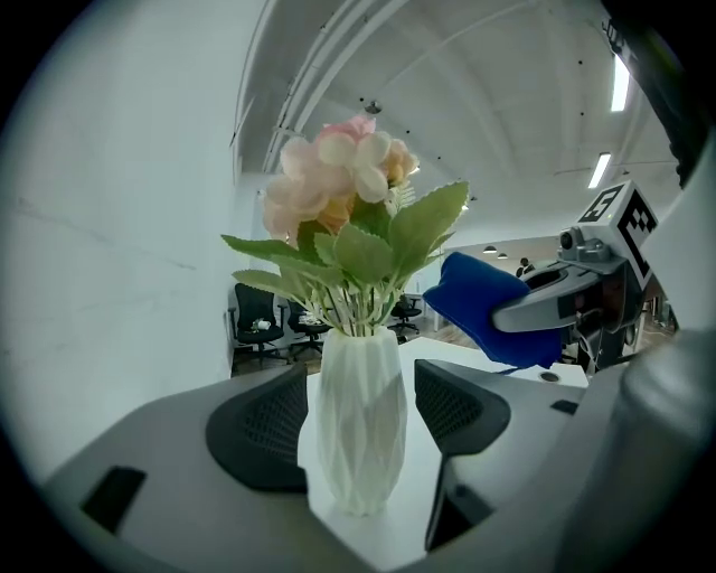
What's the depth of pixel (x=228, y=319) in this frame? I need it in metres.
~1.779 m
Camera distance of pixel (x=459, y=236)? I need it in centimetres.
~498.5 cm
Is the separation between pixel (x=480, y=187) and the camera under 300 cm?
no
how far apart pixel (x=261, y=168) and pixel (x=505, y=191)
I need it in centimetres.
~616.2 cm
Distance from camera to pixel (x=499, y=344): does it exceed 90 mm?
yes
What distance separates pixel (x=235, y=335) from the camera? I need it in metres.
~1.598 m
